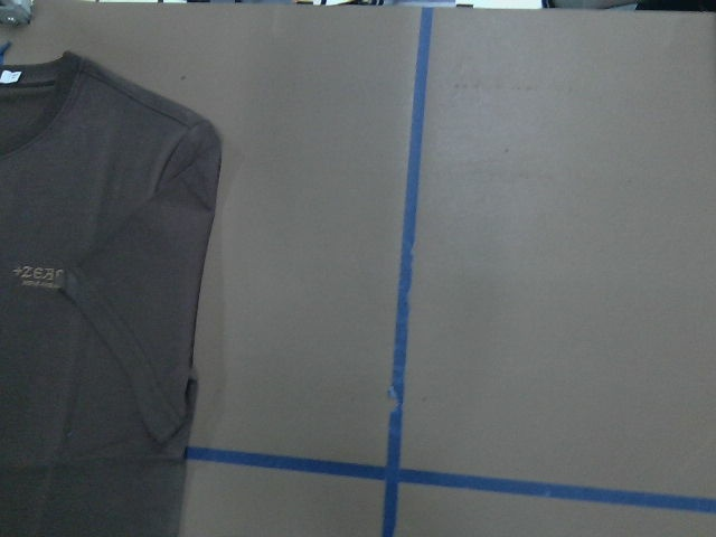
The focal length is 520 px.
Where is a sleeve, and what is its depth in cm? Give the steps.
Pixel: (132, 288)
Opposite edges: (67, 268), (200, 283)
Apparent size = sqrt((200 - 67)^2 + (283 - 268)^2) = 134 px
True size ≈ 11.8 cm
Distance = focal length * true size / apparent size = 520 * 11.8 / 134 = 45.8 cm
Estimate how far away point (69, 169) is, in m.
0.460
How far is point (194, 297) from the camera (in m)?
0.426
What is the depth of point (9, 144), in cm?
47.0
